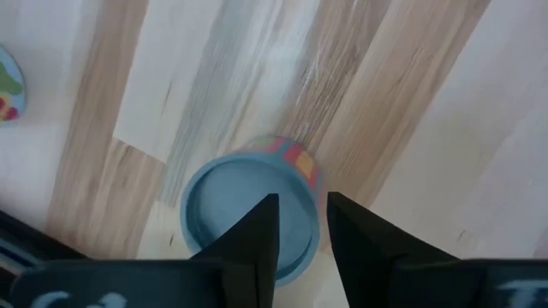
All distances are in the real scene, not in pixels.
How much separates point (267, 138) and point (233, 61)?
0.165ft

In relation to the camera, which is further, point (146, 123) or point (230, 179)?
point (146, 123)

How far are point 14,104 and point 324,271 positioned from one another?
0.242 metres

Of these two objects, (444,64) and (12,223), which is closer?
(444,64)

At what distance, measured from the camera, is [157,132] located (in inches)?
7.18

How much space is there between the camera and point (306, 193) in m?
0.116

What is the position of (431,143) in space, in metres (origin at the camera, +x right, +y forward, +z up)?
(0.088, 0.157, 0.008)

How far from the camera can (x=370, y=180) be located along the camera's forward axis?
0.547ft

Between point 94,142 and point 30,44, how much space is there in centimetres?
7.6

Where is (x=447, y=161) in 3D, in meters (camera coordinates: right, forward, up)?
(0.098, 0.157, -0.003)

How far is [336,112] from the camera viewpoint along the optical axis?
162 mm

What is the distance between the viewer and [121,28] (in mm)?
172

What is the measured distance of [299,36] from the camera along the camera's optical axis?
157mm

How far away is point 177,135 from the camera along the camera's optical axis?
0.180 meters

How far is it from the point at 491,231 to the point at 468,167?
0.138 feet

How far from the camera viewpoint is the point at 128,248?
8.05 inches

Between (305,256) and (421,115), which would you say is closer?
(305,256)
